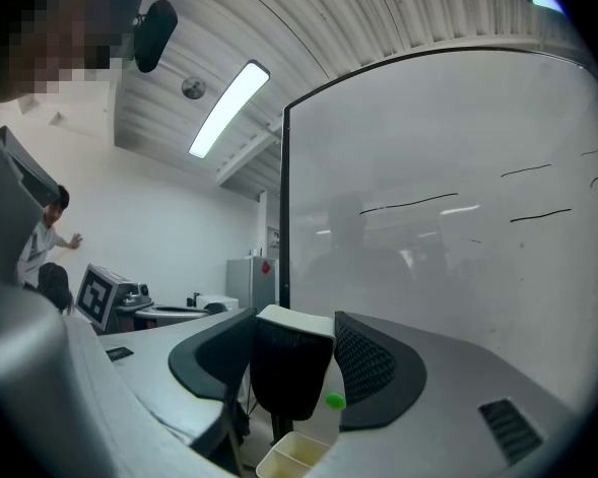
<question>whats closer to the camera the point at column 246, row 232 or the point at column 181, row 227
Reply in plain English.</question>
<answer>Weighing the point at column 246, row 232 against the point at column 181, row 227 for camera distance, the nearer is the point at column 181, row 227.</answer>
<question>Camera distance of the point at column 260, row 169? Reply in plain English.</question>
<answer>The point at column 260, row 169 has a depth from the camera of 2.41 metres.</answer>
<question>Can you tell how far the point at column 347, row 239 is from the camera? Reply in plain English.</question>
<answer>The estimated depth of the point at column 347, row 239 from the camera is 0.20 metres.</answer>
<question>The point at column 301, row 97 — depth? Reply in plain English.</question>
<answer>The point at column 301, row 97 appears at a camera distance of 0.33 metres.</answer>
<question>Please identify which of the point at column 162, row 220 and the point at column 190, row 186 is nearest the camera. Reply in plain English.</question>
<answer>Between the point at column 190, row 186 and the point at column 162, row 220, the nearer to the camera turns out to be the point at column 162, row 220.</answer>
